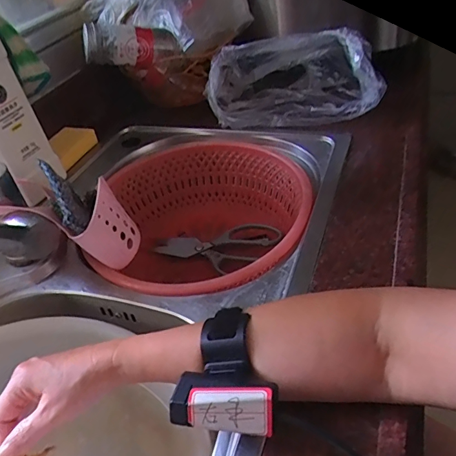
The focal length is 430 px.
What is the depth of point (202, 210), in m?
0.54
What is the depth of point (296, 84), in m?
0.63
